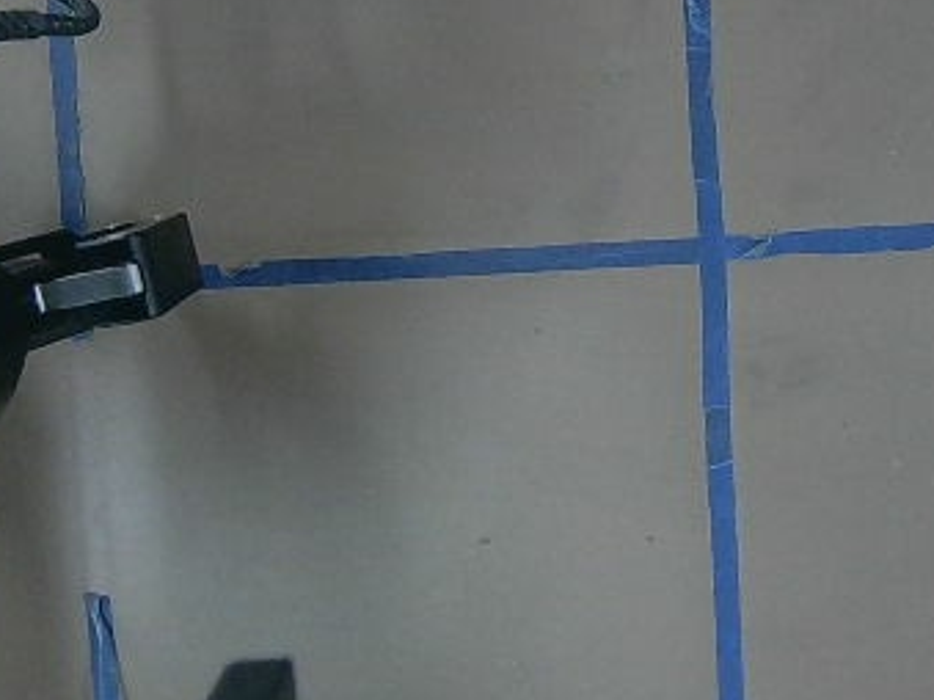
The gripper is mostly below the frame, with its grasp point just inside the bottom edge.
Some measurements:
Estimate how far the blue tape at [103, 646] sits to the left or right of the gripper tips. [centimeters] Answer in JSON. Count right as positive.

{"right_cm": -20}

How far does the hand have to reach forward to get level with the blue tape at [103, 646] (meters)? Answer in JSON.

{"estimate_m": 0.33}

